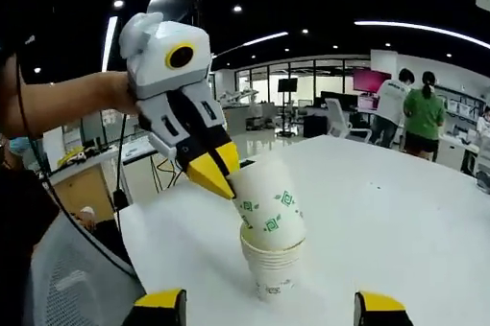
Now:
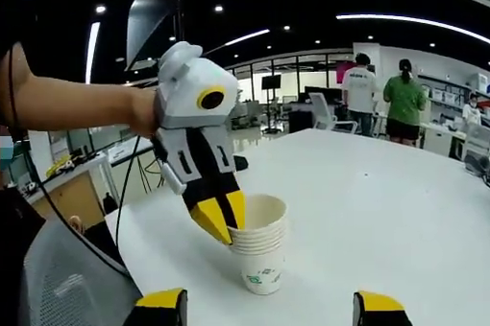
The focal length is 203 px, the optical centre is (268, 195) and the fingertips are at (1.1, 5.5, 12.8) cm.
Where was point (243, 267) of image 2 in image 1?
[251, 277]
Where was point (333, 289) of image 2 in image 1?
[341, 299]
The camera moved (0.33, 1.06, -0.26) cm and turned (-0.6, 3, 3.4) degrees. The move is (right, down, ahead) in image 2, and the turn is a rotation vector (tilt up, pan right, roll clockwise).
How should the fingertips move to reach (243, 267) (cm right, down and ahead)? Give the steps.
Same point in image 1: (251, 277)
Lens distortion: too large to triangulate
Estimated depth ≈ 21.7 cm
Right of the camera ≈ -2.8 cm
Down from the camera ≈ 8.2 cm
From the fingertips = (right, down, depth) − fingertips = (-2.8, 8.2, 21.7) − (1.1, 5.5, 12.8) = (-3.9, 2.7, 8.9) cm
Between the fingers? no
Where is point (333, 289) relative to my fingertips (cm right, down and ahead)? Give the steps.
Same point in image 1: (341, 299)
Lens distortion: too large to triangulate
Estimated depth ≈ 24.5 cm
Right of the camera ≈ 8.8 cm
Down from the camera ≈ 12.7 cm
From the fingertips = (right, down, depth) − fingertips = (8.8, 12.7, 24.5) − (1.1, 5.5, 12.8) = (7.7, 7.2, 11.7) cm
Between the fingers? no
